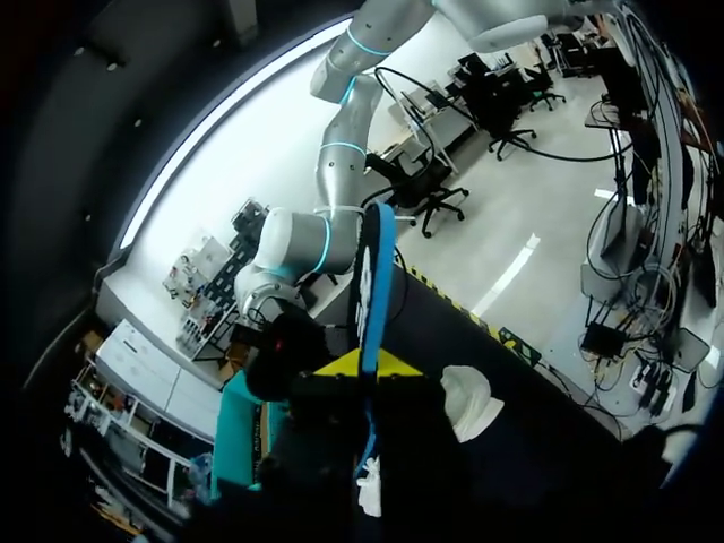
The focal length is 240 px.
**How far from the camera would you say the spot at pixel (194, 194) is? Reply in plain English.**
As far as I can tell, the spot at pixel (194, 194) is 2.44 metres from the camera.

**What is the distance between the spot at pixel (450, 127) and the spot at pixel (247, 115), measured point to point? Reply in plain English.**
From the spot at pixel (450, 127) to the spot at pixel (247, 115) it is 2.94 metres.

**Pick the nearer of the spot at pixel (247, 115) and the spot at pixel (450, 127). Reply in plain English.**
Of the spot at pixel (450, 127) and the spot at pixel (247, 115), the one nearer the lens is the spot at pixel (247, 115).

**If I'm looking through this camera, how far away is the spot at pixel (417, 218)? Reply in plain English.**
The camera sees the spot at pixel (417, 218) at a depth of 2.50 metres.

**Which of these is closer to the viewer: the spot at pixel (233, 361) or the spot at pixel (487, 201)? Reply in plain English.**
Between the spot at pixel (233, 361) and the spot at pixel (487, 201), the one closer to the camera is the spot at pixel (487, 201).

**Tell me the distance from the camera to the spot at pixel (552, 372). Reply in plain English.**
The camera is separated from the spot at pixel (552, 372) by 0.74 metres.

